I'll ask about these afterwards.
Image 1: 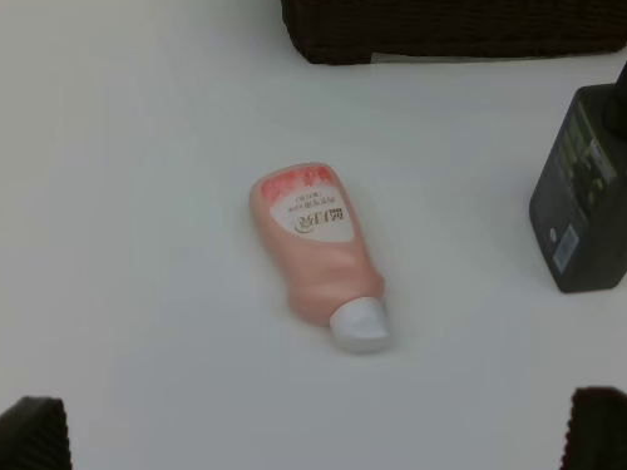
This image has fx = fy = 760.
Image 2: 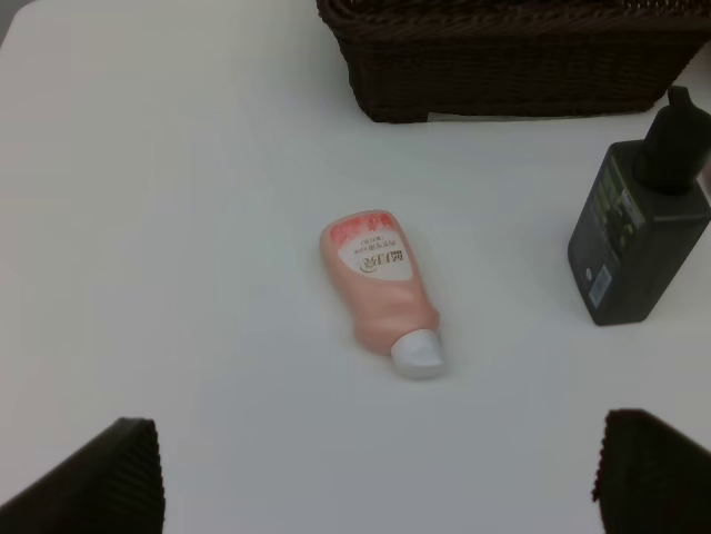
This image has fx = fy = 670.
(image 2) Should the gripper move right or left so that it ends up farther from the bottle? Left
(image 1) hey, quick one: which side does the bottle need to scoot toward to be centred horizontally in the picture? Left
